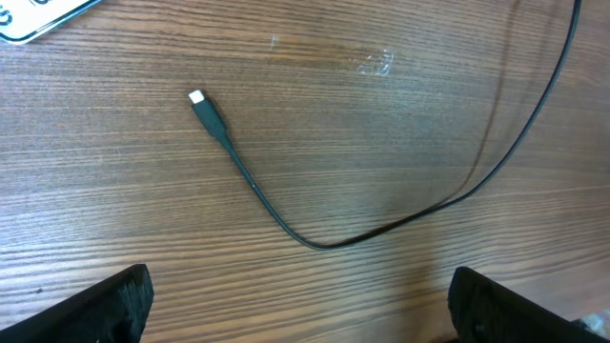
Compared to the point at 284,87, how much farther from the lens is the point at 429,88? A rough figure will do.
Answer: 0.04 m.
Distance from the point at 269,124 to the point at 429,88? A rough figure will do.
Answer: 0.13 m.
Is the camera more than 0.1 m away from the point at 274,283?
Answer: Yes.
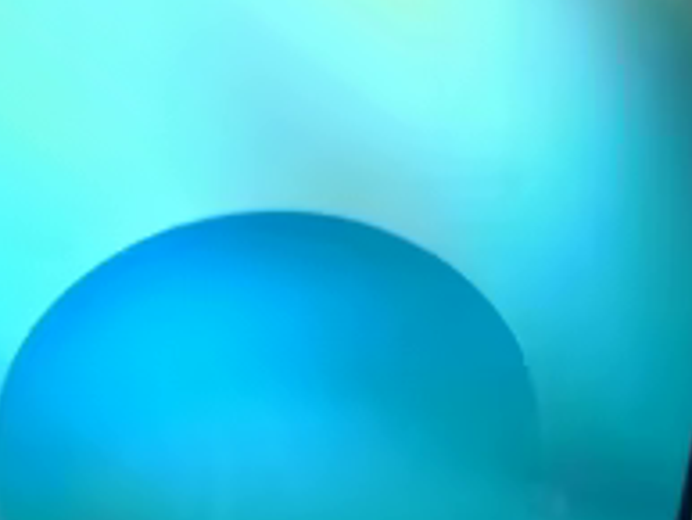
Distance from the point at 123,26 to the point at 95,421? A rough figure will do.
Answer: 0.03 m.
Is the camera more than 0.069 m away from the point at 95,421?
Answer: Yes.
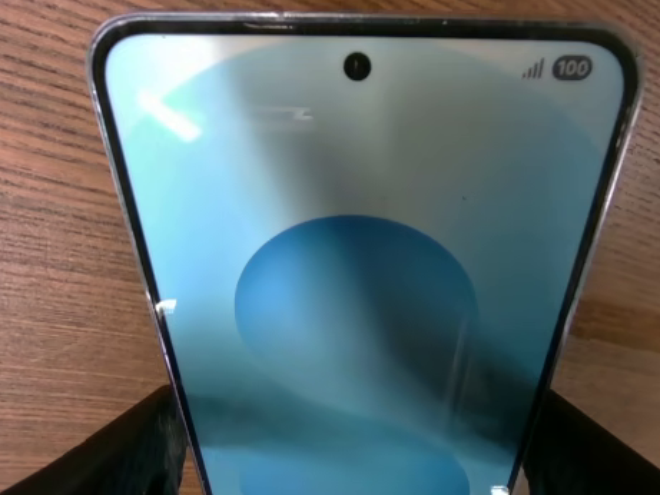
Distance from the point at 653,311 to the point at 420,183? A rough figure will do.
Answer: 0.14 m.
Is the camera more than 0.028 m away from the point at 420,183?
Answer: Yes.
